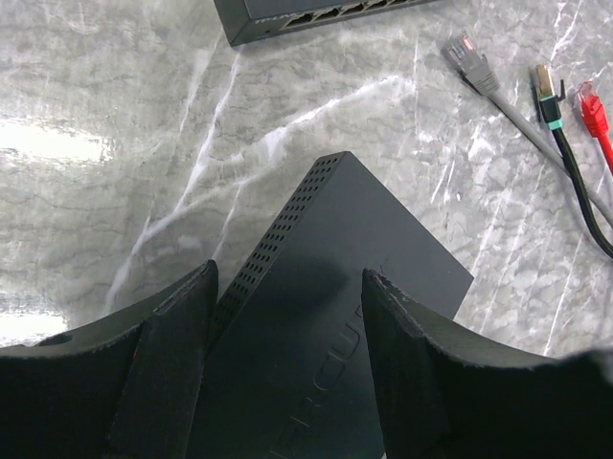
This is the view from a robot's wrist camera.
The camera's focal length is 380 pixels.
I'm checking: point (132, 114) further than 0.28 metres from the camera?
nope
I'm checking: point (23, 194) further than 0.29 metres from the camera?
nope
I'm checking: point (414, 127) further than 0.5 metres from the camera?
nope
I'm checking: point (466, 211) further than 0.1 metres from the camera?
yep
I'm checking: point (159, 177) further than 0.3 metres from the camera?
nope
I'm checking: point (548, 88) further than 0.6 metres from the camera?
nope
